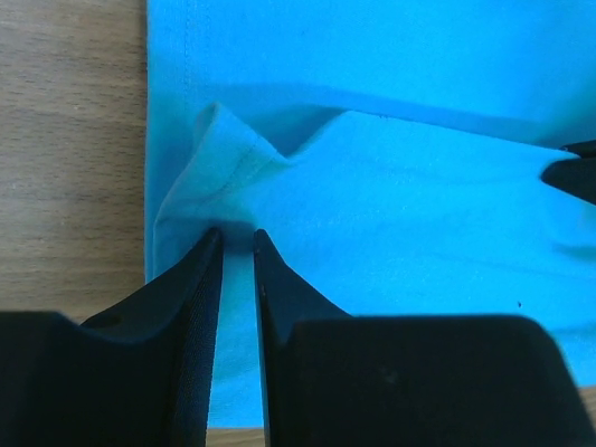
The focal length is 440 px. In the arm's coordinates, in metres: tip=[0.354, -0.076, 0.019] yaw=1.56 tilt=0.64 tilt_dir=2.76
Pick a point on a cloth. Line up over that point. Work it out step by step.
Cloth: at (331, 28)
Going straight down, the gripper lands at: (233, 237)
Error right in the picture ≈ 0.033 m
Error up in the picture ≈ 0.068 m
Picture right, in the arm's axes = (cos(yaw), sin(yaw)) = (cos(1.56), sin(1.56)) = (0.011, 1.000)
Picture up, in the arm's axes = (-sin(yaw), cos(yaw)) = (-1.000, 0.011)
Move = error right × picture right + error up × picture up = 0.033 × (0.011, 1.000) + 0.068 × (-1.000, 0.011) = (-0.068, 0.034) m
New position = tip + move = (0.354, -0.076) + (-0.068, 0.034) = (0.286, -0.042) m
Distance to move = √((-0.068)² + 0.034²) = 0.076 m
Lined up to begin with (within 0.02 m)? 0.076 ≥ 0.02, so no
